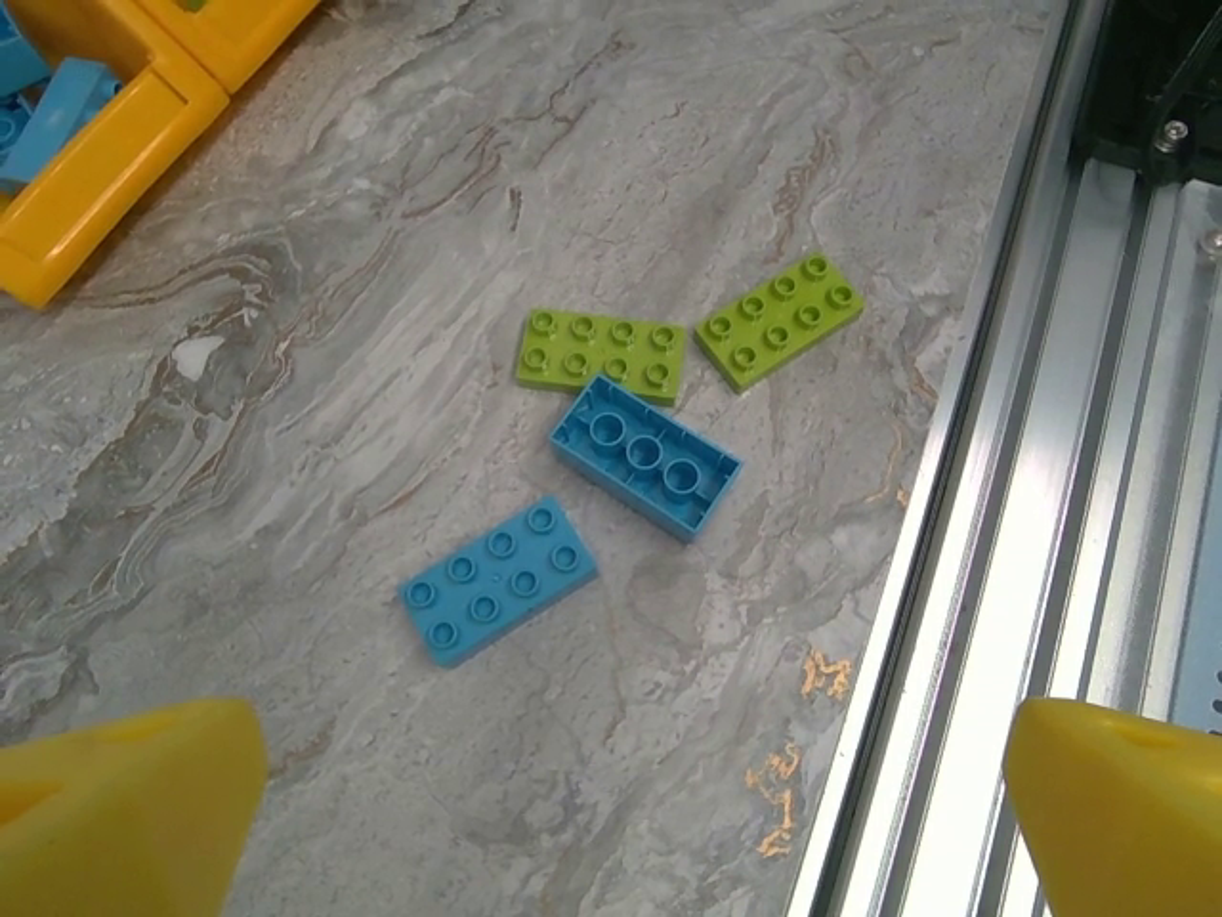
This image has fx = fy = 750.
foreground pick, the blue studded plastic brick located at x=520, y=568 vs the blue lego located at x=83, y=86: The blue studded plastic brick.
the blue studded plastic brick located at x=520, y=568 est. width: 3.3 cm.
the blue lego located at x=83, y=86–the blue studded plastic brick located at x=520, y=568 distance: 28.1 cm.
approx. length of the blue studded plastic brick located at x=520, y=568: 6.2 cm.
